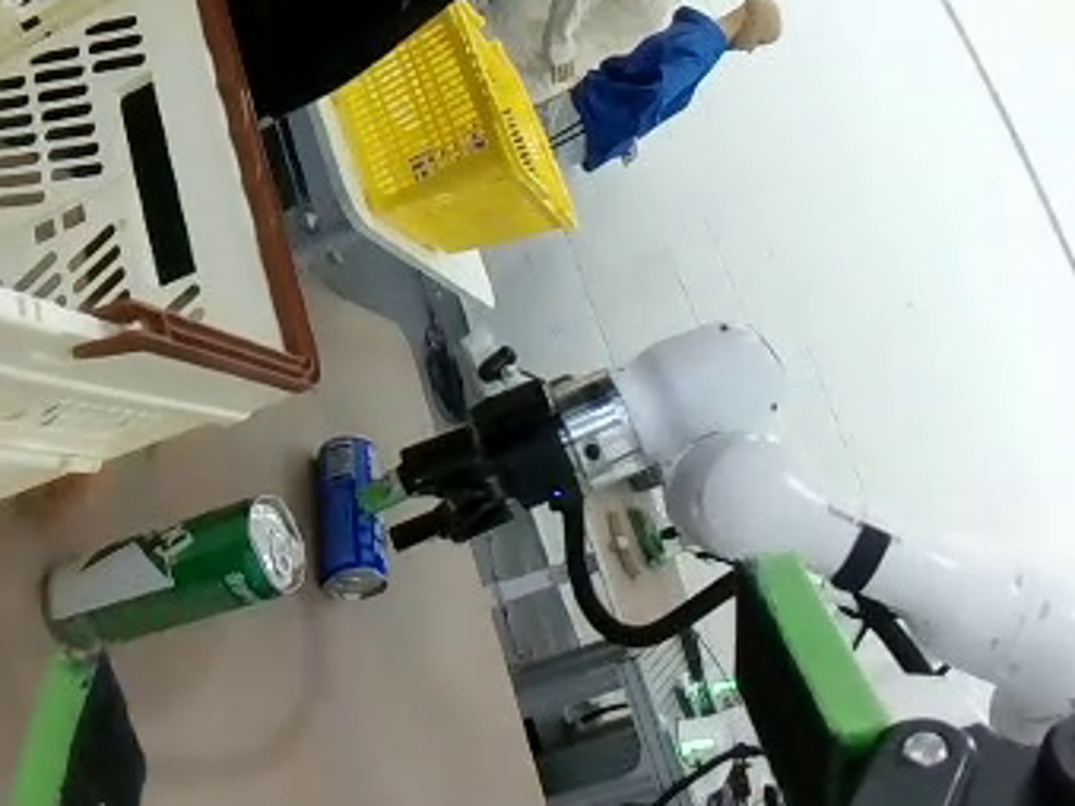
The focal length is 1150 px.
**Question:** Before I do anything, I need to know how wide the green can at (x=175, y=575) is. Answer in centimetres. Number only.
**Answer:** 4.9

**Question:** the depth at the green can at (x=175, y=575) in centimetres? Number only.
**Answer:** 54.9

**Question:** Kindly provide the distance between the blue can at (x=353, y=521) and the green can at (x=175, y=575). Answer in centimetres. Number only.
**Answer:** 36.5

